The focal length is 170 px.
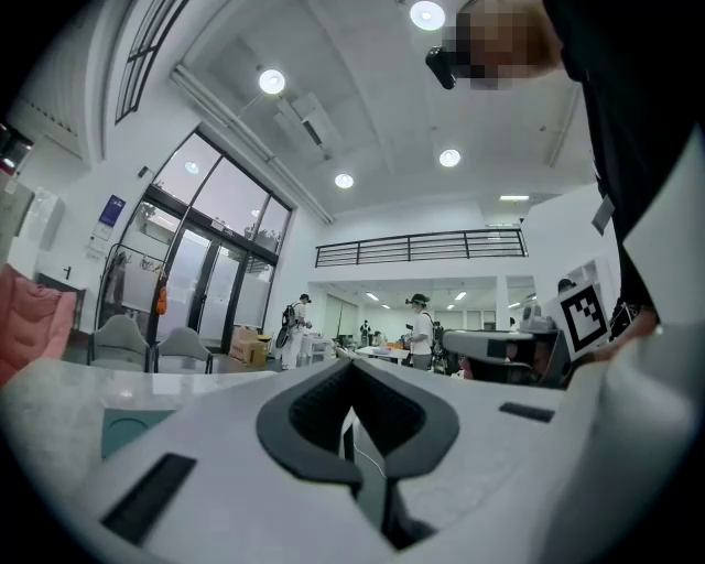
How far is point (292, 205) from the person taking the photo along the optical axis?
15.583ft

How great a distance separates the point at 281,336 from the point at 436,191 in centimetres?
596.4

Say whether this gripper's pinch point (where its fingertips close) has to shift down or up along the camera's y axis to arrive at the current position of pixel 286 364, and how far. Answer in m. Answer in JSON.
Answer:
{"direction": "down", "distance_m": 1.797}

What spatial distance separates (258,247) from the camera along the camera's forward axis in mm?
3862

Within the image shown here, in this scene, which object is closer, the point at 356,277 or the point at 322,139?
the point at 322,139

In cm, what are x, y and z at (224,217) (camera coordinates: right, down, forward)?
(-279.4, -132.6, 303.5)

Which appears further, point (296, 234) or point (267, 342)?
point (296, 234)

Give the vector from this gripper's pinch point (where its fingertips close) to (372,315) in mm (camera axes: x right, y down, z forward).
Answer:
(1026, 1750, 7601)

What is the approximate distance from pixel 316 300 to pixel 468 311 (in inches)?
269.01

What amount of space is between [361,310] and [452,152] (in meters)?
7.016

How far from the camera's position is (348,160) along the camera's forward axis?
4.345m

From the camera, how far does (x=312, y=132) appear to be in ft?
8.769

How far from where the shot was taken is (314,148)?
3454mm

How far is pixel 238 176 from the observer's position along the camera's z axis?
323.0 cm

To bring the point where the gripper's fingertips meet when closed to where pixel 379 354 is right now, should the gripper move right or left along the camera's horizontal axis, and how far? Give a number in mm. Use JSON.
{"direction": "right", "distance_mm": 377}

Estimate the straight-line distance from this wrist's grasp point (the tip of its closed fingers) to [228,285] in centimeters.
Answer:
414.6

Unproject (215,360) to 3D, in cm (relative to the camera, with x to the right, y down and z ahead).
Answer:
(-261.9, 161.2, 249.0)

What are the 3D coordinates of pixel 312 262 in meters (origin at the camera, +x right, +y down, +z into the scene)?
(-1.315, -0.507, 5.553)

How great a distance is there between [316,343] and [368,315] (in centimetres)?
455.6

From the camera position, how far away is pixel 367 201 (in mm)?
5587

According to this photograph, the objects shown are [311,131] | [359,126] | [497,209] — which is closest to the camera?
[311,131]

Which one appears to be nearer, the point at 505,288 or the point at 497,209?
the point at 505,288

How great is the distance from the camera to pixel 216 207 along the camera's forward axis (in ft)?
9.314

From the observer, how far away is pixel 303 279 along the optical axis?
16.934ft

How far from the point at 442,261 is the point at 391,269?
4.240 ft

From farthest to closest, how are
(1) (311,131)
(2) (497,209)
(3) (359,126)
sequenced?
(2) (497,209), (3) (359,126), (1) (311,131)

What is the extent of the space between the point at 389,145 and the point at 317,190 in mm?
2725
